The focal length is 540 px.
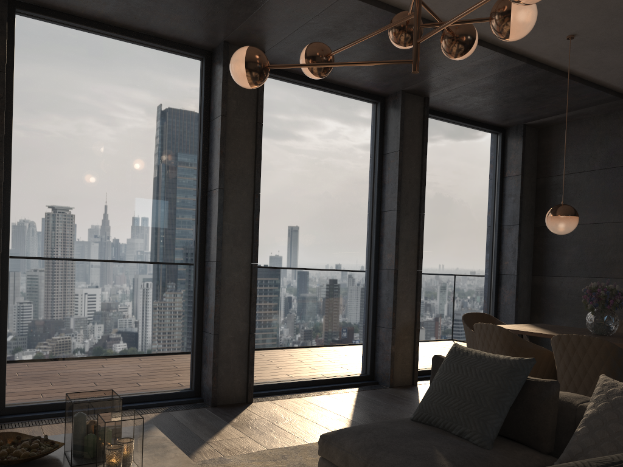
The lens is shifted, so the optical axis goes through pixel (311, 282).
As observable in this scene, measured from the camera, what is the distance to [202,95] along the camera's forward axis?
4.59 metres

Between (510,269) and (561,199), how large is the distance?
100 centimetres

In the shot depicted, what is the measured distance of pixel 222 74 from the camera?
14.4 feet

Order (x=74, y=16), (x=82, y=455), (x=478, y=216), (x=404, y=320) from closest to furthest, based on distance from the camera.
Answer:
(x=82, y=455), (x=74, y=16), (x=404, y=320), (x=478, y=216)

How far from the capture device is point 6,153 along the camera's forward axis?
3.82 metres

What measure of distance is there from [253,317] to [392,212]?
188 centimetres

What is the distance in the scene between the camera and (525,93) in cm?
535

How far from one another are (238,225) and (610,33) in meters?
3.26

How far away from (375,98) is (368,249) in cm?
155

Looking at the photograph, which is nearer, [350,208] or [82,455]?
[82,455]

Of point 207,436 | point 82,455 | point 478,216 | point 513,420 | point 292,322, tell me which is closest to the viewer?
point 82,455

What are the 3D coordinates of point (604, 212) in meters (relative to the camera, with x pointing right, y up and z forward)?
(3.21, 0.77, 5.89)

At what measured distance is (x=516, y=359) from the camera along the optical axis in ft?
8.54

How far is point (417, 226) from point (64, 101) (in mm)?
3444

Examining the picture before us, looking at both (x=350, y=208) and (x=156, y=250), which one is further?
(x=350, y=208)

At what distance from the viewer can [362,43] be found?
4.34 metres

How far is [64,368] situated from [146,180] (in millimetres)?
1612

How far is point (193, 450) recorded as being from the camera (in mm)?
3366

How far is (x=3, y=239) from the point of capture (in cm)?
383

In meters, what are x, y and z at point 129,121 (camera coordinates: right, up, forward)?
(-1.45, 1.29, 4.30)

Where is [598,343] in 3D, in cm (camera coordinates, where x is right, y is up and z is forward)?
(165, -35, 310)

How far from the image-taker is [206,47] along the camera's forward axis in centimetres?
452

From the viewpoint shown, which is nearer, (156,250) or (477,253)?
(156,250)
